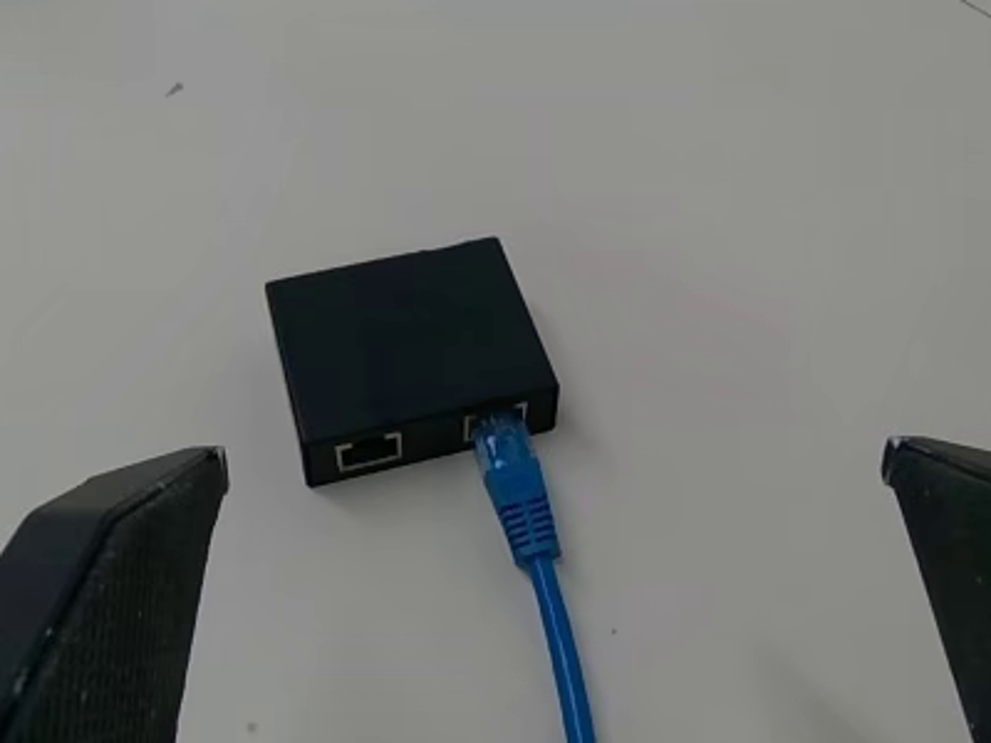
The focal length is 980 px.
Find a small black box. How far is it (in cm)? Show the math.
Location: (405, 347)
Edge pixels: (288, 385), (535, 331)
Apparent size = √((535 - 288)² + (385 - 331)²) = 253 px
Actual size ≈ 5.2 cm
Distance from the camera = focal length × actual size / apparent size = 980 × 5.2 / 253 = 20.1 cm
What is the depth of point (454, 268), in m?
0.218
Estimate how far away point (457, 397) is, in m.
0.196
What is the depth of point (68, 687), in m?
0.065
